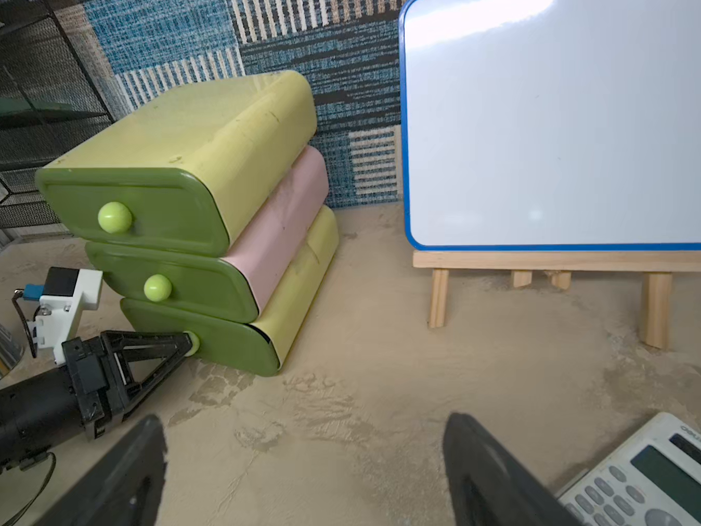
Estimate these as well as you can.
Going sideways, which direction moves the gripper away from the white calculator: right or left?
left
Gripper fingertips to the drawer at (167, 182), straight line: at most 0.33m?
yep
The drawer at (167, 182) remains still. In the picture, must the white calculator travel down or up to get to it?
up
